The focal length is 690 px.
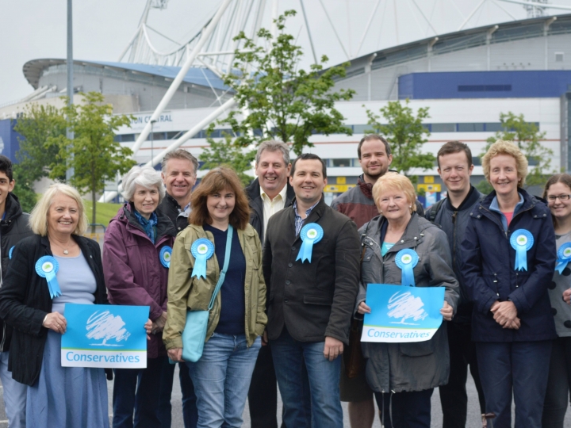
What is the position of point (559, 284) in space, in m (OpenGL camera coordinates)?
(1.86, -0.48, -4.71)

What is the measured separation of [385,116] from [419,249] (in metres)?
33.8

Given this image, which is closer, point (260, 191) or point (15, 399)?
point (15, 399)

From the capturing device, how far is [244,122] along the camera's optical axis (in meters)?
19.7

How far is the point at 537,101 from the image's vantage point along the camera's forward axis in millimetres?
67493

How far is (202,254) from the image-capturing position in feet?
13.9

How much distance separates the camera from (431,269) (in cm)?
439

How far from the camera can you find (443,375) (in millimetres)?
4410

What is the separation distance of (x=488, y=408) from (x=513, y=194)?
4.68ft

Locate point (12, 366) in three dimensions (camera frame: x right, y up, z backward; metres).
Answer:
(-1.65, -0.92, -4.11)

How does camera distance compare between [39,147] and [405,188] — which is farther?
[39,147]

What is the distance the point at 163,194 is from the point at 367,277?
1.64 meters

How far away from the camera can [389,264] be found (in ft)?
14.7

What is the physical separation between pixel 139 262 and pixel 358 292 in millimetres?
1485

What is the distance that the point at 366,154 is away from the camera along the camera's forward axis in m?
5.43

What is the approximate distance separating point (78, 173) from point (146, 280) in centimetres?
2639

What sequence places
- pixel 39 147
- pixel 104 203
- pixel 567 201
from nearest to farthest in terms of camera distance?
pixel 567 201 < pixel 104 203 < pixel 39 147

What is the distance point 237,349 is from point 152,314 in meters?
0.61

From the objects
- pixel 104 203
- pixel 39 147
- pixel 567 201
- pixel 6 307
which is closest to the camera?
pixel 6 307

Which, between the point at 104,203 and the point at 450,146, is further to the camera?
the point at 104,203

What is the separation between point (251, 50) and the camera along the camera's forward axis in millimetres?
23043

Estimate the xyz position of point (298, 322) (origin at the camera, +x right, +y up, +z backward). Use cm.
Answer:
(8, -70, -442)

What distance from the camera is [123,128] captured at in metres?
76.9
